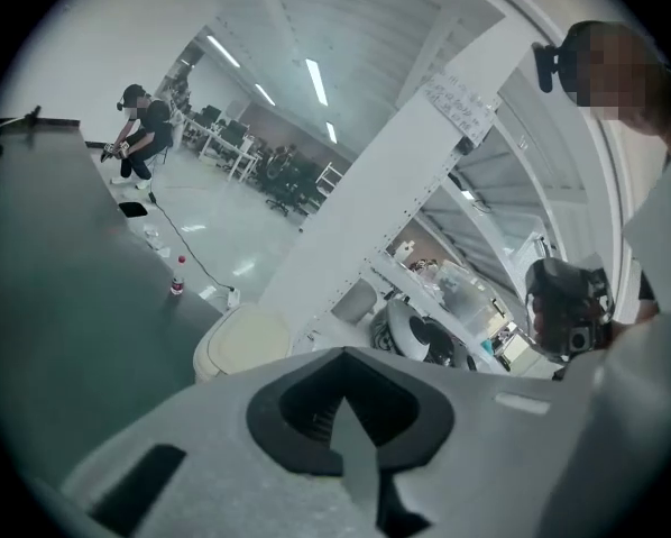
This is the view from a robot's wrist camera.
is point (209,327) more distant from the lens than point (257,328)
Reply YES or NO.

YES

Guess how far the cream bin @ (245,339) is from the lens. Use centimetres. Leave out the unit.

40.1

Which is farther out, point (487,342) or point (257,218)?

point (257,218)

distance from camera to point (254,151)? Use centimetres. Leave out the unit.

358.1

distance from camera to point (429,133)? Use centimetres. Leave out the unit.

41.1

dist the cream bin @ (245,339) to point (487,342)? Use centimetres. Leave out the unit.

138.6

